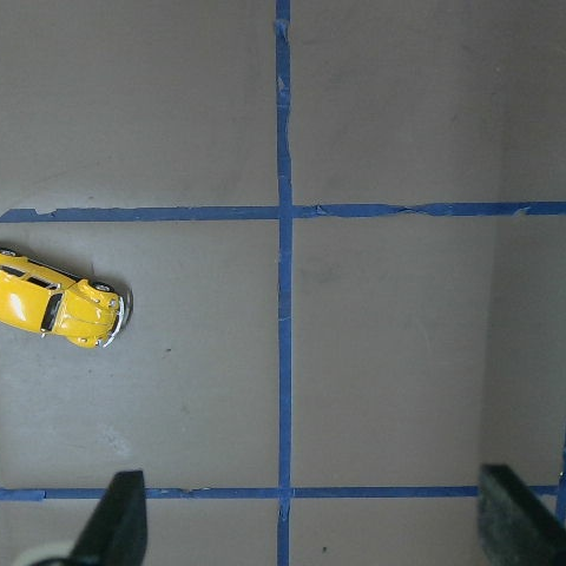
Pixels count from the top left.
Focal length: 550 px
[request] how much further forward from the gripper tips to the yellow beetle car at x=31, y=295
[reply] 0.235 meters
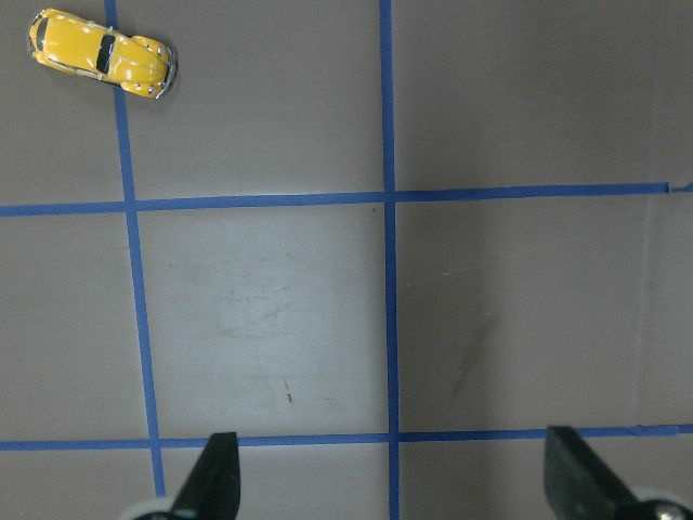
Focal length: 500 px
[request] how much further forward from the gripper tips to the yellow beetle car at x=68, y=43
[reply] 0.276 meters
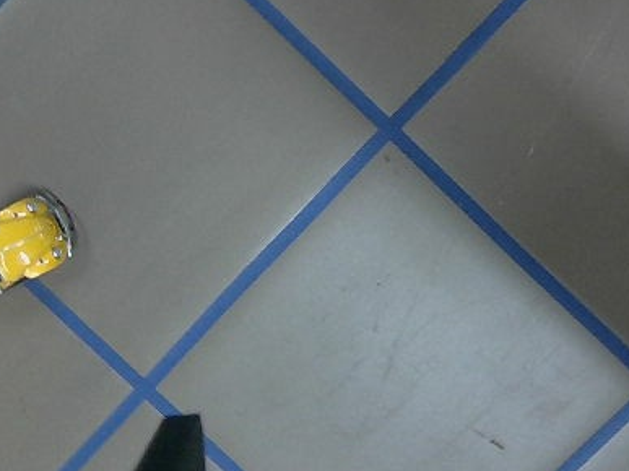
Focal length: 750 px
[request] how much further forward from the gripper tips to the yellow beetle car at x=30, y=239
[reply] 0.313 meters
